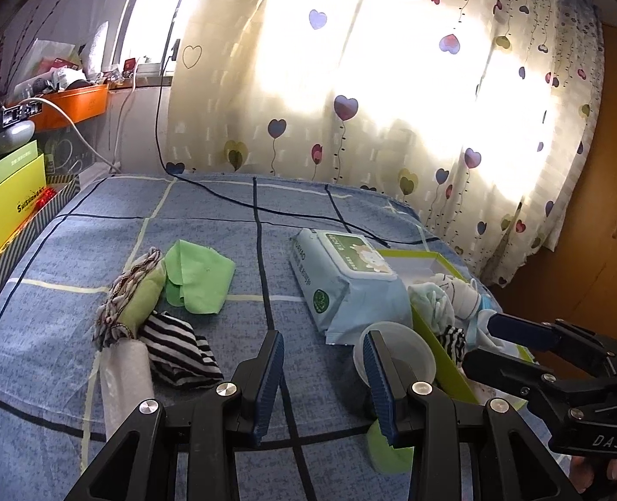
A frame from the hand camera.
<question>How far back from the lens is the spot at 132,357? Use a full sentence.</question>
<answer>The spot at 132,357 appears at a camera distance of 15.4 cm.</answer>
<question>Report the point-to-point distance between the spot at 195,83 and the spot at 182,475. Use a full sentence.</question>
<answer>Between the spot at 195,83 and the spot at 182,475, the distance is 59.1 cm.</answer>
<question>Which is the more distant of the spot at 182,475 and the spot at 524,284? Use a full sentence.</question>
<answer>Seen from the camera, of the spot at 182,475 and the spot at 524,284 the further one is the spot at 524,284.</answer>
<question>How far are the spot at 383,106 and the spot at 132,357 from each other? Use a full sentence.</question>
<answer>Taking depth into account, the spot at 383,106 and the spot at 132,357 are 67.9 cm apart.</answer>
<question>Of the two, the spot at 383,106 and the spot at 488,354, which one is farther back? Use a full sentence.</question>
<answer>Between the spot at 383,106 and the spot at 488,354, the more distant from the lens is the spot at 383,106.</answer>
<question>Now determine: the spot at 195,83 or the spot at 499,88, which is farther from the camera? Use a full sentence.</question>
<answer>Seen from the camera, of the spot at 195,83 and the spot at 499,88 the further one is the spot at 499,88.</answer>
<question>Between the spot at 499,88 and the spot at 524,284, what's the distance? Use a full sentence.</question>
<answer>A string stretched from the spot at 499,88 to the spot at 524,284 would measure 76.0 cm.</answer>
